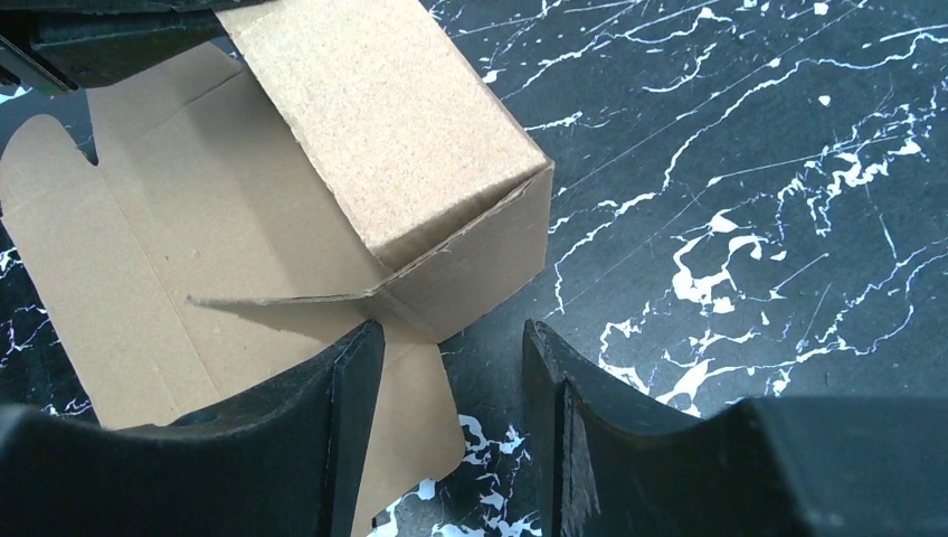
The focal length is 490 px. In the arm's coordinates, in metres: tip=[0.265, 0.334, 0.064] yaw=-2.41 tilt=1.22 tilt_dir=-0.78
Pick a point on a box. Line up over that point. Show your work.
Box: at (265, 223)
Spot straight below the gripper: (472, 357)
Gap right in the image: about -0.096 m
Gap up in the image: about 0.065 m
Image right, in the arm's axes = (cos(yaw), sin(yaw)) = (cos(-2.41), sin(-2.41)) = (-0.744, -0.668)
Image up, in the arm's axes = (-sin(yaw), cos(yaw)) = (0.668, -0.744)
Move = gap right * image right + gap up * image up = -0.096 * (-0.744, -0.668) + 0.065 * (0.668, -0.744) = (0.115, 0.016) m
Target = tip + move = (0.265, 0.334) + (0.115, 0.016) = (0.380, 0.350) m
Length of the move = sqrt(0.115^2 + 0.016^2) = 0.116 m
Lined up to begin with (within 0.02 m)? 0.116 >= 0.02, so no
